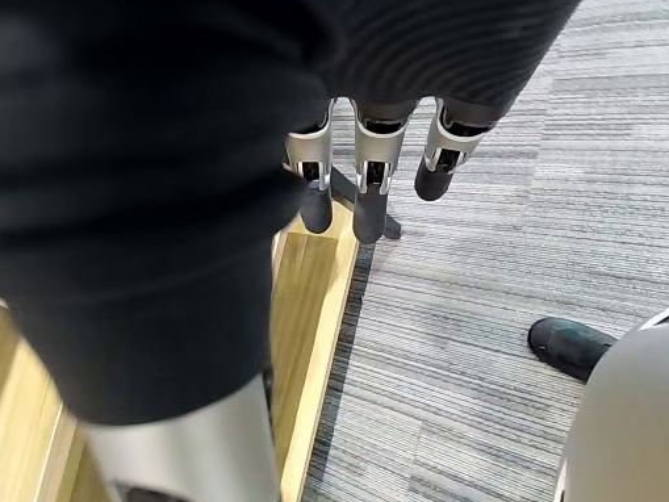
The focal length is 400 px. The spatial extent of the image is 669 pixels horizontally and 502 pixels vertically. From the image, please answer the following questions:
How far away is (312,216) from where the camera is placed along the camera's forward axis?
0.165m

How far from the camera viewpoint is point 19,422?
29.2 cm

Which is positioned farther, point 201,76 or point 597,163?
point 597,163

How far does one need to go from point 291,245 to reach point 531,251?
35.2cm

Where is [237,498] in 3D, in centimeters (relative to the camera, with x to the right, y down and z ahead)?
(-1.6, 4.0, 6.4)

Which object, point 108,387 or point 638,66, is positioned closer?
point 108,387

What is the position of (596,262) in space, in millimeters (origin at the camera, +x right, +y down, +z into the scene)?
(340, 15, 506)

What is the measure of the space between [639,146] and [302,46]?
2.039ft

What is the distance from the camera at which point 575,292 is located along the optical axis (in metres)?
0.511

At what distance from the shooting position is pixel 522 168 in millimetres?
574

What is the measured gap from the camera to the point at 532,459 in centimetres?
49.6

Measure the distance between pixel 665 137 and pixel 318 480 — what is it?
0.696m

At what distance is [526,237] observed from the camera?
55.4cm

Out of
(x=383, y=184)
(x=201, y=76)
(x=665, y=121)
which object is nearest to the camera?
(x=201, y=76)

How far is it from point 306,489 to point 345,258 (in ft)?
1.259

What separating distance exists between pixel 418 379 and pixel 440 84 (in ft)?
1.859

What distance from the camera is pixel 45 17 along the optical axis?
3.5 cm

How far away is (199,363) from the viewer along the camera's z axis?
0.054 m

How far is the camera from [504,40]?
0.064 m

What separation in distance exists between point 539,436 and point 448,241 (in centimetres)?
28.8

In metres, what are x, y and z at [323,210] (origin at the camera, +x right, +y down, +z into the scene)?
(-0.004, -0.017, 0.165)

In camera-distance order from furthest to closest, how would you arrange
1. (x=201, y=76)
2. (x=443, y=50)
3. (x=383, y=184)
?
1. (x=383, y=184)
2. (x=443, y=50)
3. (x=201, y=76)
